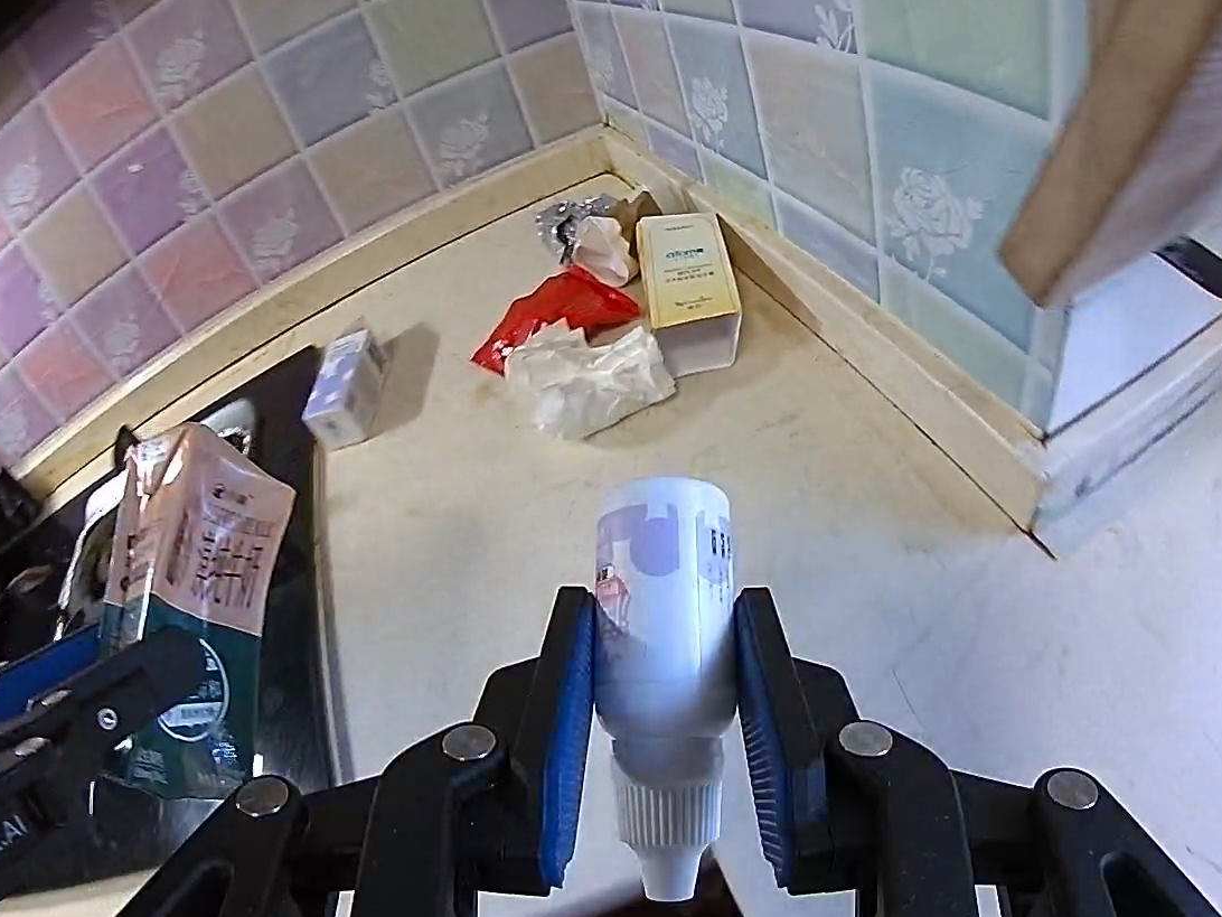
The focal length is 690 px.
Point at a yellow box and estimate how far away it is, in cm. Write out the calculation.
Pixel: (688, 283)
Edges: (646, 299), (735, 283)
Apparent size = √((735 − 646)² + (299 − 283)²) = 90 px
Real size ≈ 4.7 cm
Distance = focal length × real size / apparent size = 690 × 4.7 / 90 = 36.0 cm
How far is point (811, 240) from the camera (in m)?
0.344
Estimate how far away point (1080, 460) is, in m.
0.236
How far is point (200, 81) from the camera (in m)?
0.413
